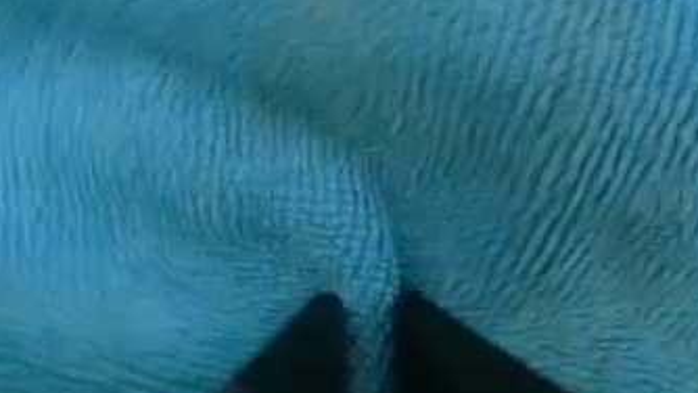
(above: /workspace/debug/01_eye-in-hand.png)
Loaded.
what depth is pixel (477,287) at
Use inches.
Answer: 4.2 inches
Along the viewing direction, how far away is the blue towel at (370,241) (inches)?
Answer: 4.1 inches
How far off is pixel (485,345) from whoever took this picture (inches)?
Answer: 3.3 inches
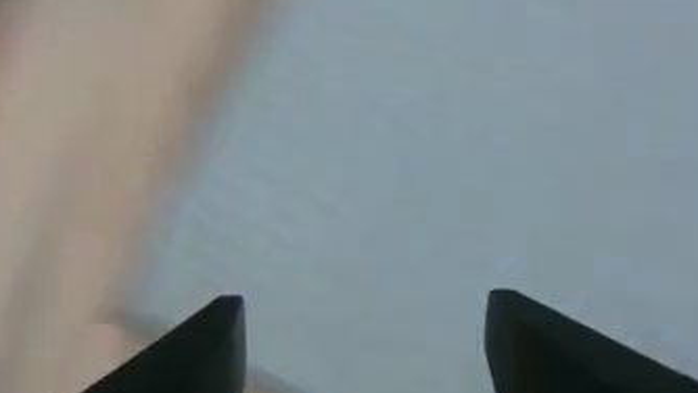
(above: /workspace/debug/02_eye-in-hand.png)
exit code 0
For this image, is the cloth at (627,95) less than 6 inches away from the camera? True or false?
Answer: False
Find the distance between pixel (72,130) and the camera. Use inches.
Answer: 9.9 inches
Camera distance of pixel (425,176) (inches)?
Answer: 8.1 inches
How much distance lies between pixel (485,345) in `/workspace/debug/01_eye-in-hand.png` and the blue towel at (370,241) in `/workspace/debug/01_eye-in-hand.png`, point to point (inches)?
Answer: 1.0 inches
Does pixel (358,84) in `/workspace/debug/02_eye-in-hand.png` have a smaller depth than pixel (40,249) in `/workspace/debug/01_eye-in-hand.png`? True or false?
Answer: False
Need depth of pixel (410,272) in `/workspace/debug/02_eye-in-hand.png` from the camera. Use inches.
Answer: 7.9 inches
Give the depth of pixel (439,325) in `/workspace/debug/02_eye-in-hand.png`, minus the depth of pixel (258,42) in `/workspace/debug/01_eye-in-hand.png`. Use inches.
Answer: 3.6 inches
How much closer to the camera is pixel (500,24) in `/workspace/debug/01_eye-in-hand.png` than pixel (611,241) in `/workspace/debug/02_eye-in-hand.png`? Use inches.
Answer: 3.4 inches
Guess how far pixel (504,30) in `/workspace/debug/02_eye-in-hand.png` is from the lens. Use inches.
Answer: 8.2 inches
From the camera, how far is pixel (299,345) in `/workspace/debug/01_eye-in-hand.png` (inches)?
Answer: 3.3 inches
